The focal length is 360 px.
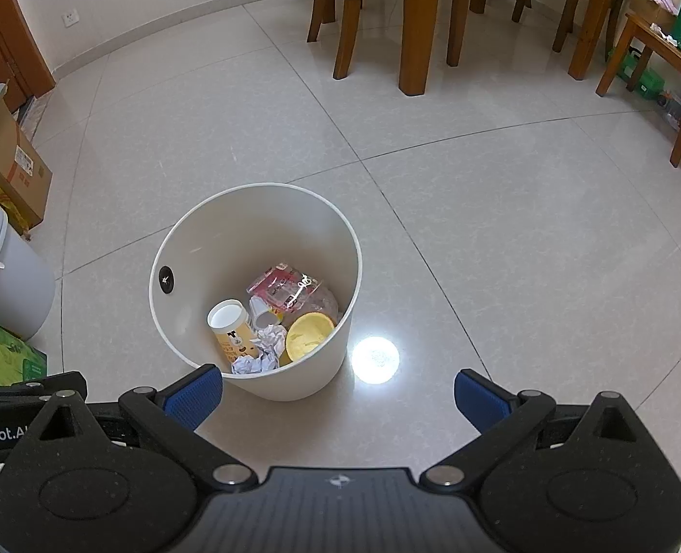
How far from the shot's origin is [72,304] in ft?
2.13

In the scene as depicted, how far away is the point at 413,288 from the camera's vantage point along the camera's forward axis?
2.176 ft

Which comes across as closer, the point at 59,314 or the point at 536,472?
the point at 536,472

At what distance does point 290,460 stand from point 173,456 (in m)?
0.53

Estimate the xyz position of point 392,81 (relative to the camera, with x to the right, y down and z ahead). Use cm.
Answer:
(16.4, -61.5, 101.5)

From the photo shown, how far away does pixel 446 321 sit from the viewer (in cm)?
62.9

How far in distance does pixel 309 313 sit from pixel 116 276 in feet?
1.57

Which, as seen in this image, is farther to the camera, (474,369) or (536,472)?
(474,369)

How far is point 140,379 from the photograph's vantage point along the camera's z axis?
0.58m

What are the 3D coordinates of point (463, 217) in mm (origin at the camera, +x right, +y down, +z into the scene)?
(264, -127, 743)

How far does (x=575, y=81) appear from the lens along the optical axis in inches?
43.20

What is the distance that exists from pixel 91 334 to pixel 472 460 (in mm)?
781

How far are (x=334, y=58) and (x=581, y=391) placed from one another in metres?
1.21

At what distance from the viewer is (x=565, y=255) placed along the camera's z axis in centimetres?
69.4

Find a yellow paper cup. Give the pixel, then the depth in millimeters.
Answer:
[229, 328], 488 millimeters

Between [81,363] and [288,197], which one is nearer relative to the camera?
[288,197]

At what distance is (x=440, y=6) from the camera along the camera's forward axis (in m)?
1.44

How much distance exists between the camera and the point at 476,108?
0.94 metres

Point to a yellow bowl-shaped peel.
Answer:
(308, 335)

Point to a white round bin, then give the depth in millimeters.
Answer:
[192,236], 452 millimeters
